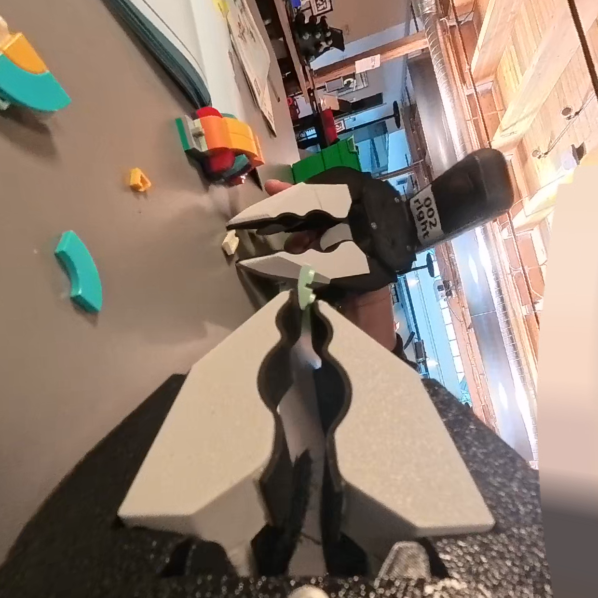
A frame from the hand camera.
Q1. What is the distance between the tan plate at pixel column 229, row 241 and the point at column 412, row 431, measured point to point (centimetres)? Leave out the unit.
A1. 17.5

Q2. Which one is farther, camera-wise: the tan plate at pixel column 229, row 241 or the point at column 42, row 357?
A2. tan plate at pixel column 229, row 241

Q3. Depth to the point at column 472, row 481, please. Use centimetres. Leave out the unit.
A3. 6.7

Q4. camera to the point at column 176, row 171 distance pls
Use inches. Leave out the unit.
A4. 7.6

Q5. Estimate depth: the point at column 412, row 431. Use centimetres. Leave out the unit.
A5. 7.8

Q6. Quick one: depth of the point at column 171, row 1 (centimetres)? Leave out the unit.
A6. 21.0

